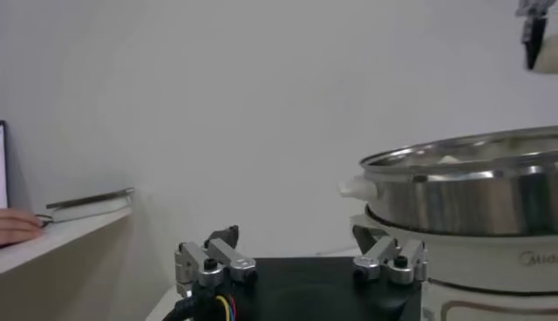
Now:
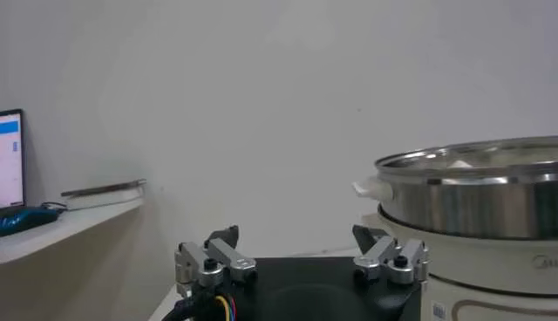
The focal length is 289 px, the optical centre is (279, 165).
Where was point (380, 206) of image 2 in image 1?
[367, 206]
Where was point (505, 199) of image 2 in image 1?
[491, 194]
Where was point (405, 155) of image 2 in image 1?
[392, 153]
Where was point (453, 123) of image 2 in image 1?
[443, 118]
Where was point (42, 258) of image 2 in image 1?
[30, 272]
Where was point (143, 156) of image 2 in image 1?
[130, 164]
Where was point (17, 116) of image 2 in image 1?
[1, 128]
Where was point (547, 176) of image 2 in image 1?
[533, 168]
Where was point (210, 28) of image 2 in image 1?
[193, 31]
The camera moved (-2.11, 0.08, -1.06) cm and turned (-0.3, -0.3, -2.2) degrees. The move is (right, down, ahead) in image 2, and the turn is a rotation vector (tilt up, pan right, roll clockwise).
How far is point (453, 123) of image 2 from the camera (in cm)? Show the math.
Match in image 1: (443, 118)
Lens distortion: small
With the camera's turn undone = (443, 118) rotated by (0.3, 0.3, 2.2) degrees = (447, 123)
Shift in x = 447 - 453 = -6 px, too small to triangulate
Estimated depth ≈ 66.3 cm
